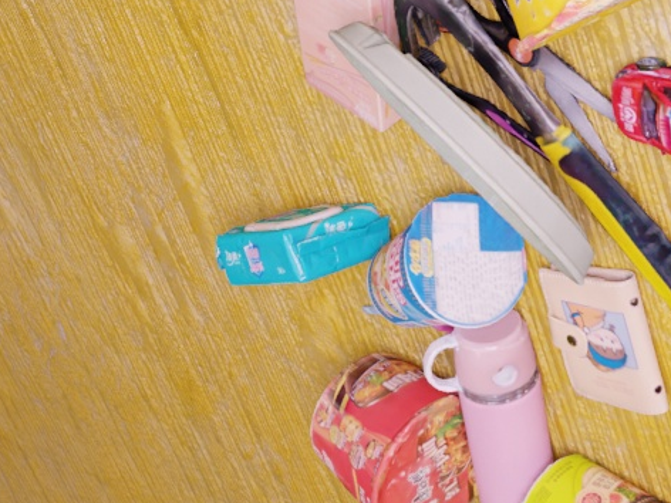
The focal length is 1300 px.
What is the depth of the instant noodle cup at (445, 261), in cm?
97.6
